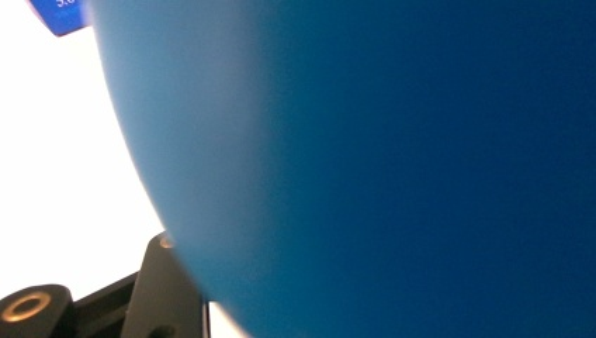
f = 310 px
- What is the true 3D distance from the spot at column 128, row 168 to the spot at column 183, row 290 (centimetres)? Roughly is fine. Say it as you would aloud.
- seventeen centimetres
- Is distance camera to the spot at column 66, row 71 smaller than 48 centimetres? (yes/no)
- yes
- Estimate the distance that separates the spot at column 138, row 251 and the spot at column 73, row 258. Report lengths in centimetres. Roughly is fine. Say it as you would aloud.
- four centimetres
